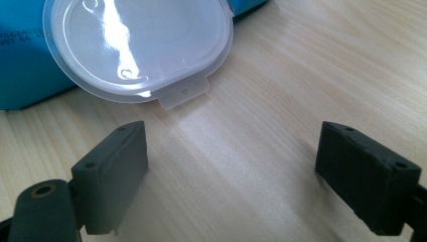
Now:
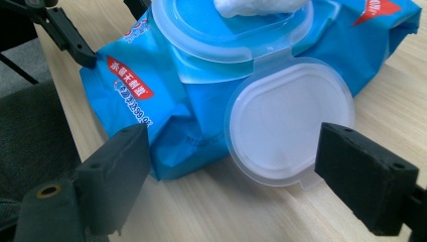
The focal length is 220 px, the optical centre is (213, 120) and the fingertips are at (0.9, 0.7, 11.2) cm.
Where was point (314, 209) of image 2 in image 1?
[179, 130]
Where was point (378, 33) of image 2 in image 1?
out of view
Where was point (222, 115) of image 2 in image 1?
[39, 9]
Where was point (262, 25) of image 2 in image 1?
out of view
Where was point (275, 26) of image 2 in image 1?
out of view
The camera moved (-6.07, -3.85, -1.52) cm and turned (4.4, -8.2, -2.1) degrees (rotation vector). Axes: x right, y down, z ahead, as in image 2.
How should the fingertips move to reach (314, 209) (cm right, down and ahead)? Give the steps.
Match in image 1: (179, 130)
Lens distortion: small
Without the rotation = (179, 130) rotated by (-4.4, 8.2, 2.1) degrees = (210, 146)
Parallax in x = 210 - 314 = -104 px
Pixels from centre = 210 - 213 = -3 px
Depth = (focal length · move right - pixels from centre · move ahead) / parallax = (220 · (-6.07) - (-3) · (-1.52)) / (-104) = (-1335.4 - 4.56) / (-104) = -1339.96 / (-104) = 12.9 cm
Right of the camera = (x - centre x) · depth / focal length = (314 - 213) · 12.9 / 220 = 5.9 cm
Down from the camera = (y - centre y) · depth / focal length = (209 - 120) · 12.9 / 220 = 5.2 cm
From the fingertips = (right, down, depth) - fingertips = (5.9, 5.2, 12.9) - (0.9, 0.7, 11.2) = (5.0, 4.5, 1.7) cm
If I closed now, would that point be between the fingertips? no
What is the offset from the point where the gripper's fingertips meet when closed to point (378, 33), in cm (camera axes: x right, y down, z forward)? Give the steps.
Match in image 1: out of view, so can't triangulate
Depth ≈ 13.2 cm
Right of the camera = (x - centre x) · depth / focal length = (378 - 213) · 13.2 / 220 = 9.9 cm
Down from the camera = (y - centre y) · depth / focal length = (33 - 120) · 13.2 / 220 = -5.2 cm
From the fingertips = (right, down, depth) - fingertips = (9.9, -5.2, 13.2) - (0.9, 0.7, 11.2) = (9.0, -5.9, 2.0) cm
If I closed now, would that point be between the fingertips? no
